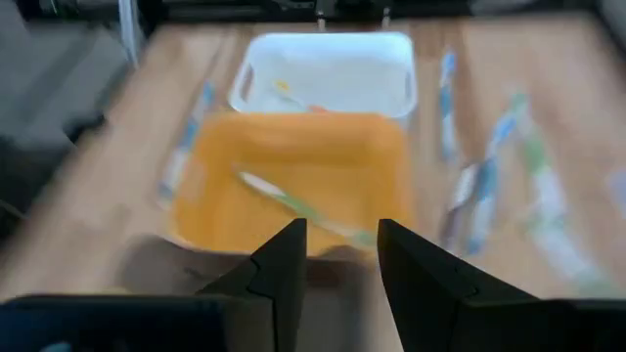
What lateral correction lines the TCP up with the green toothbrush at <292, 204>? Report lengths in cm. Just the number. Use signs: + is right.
-3.3
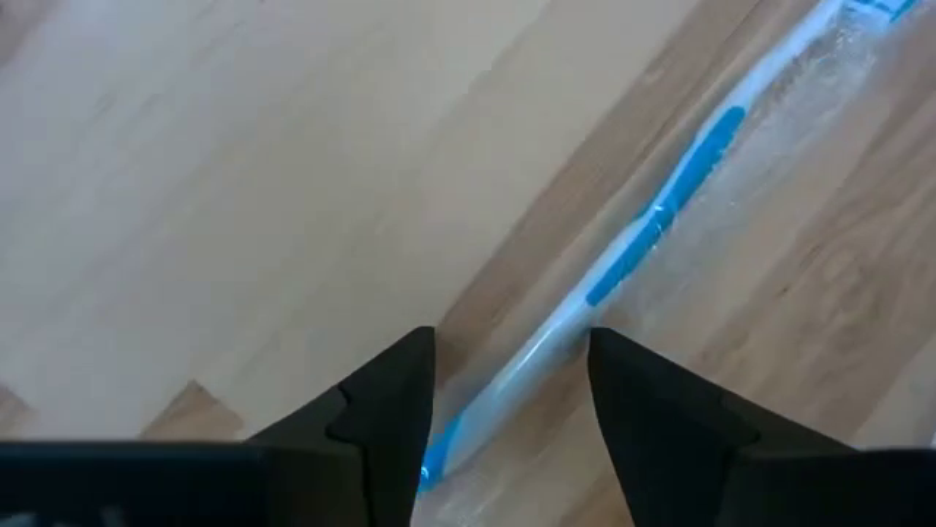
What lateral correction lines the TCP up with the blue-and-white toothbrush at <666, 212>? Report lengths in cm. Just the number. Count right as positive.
3.8
